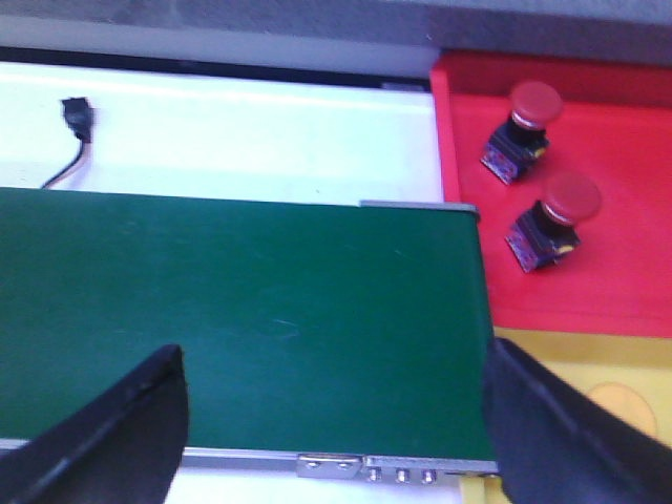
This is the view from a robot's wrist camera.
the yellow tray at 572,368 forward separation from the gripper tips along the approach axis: 20.8 cm
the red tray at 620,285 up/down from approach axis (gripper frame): Down: 10.0 cm
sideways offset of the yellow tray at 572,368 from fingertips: Right: 16.0 cm
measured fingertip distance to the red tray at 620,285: 35.1 cm
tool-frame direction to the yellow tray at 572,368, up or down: Down
